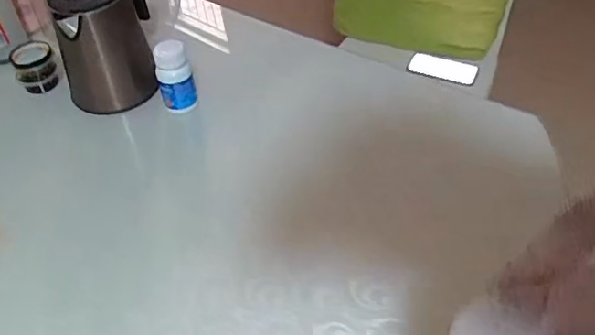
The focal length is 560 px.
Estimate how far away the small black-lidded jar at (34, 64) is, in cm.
94.2
